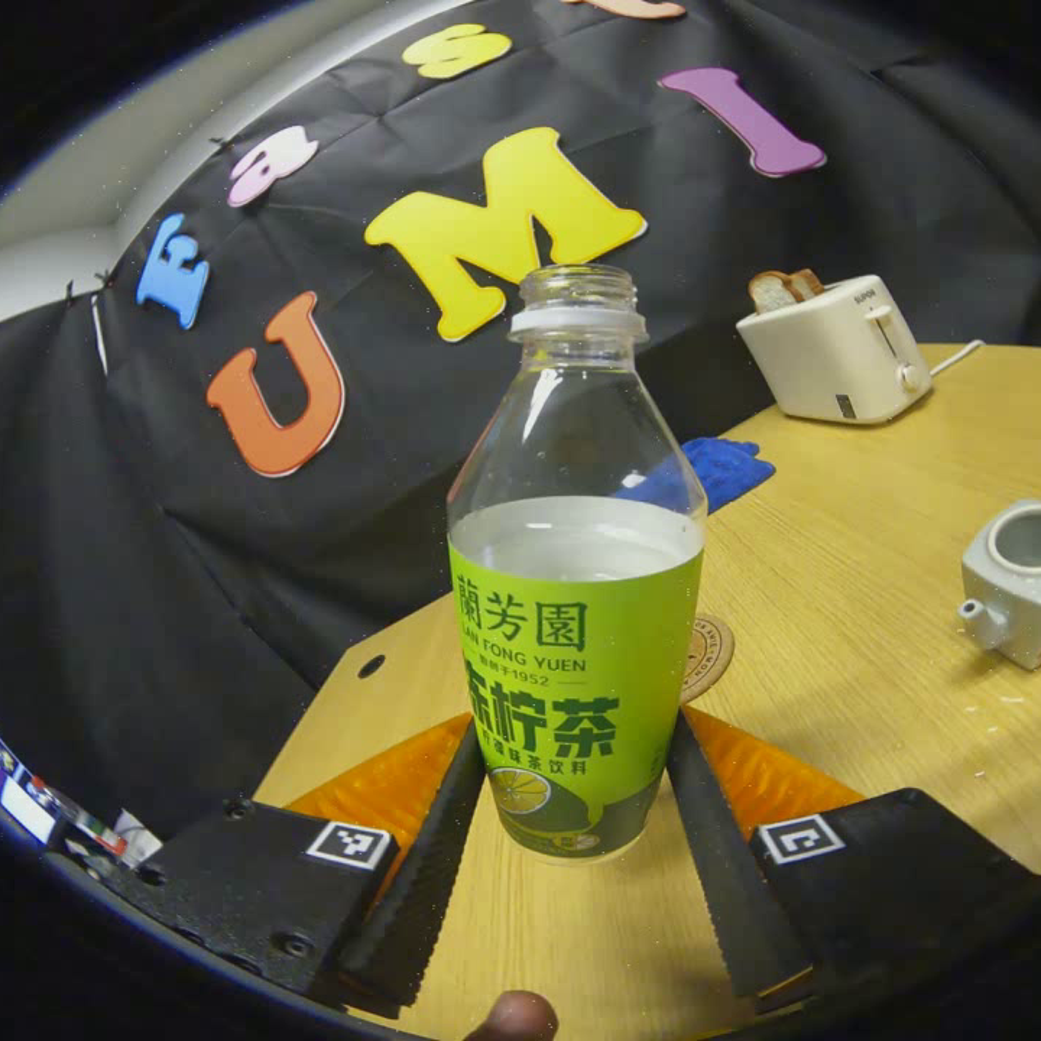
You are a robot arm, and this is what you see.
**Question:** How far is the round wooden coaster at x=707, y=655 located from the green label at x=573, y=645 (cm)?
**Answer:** 21.0

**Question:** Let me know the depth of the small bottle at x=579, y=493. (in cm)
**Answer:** 8.7

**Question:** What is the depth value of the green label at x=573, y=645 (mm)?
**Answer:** 88

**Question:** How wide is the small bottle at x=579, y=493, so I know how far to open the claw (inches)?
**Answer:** 2.0

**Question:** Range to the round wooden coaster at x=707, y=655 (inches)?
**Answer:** 10.6

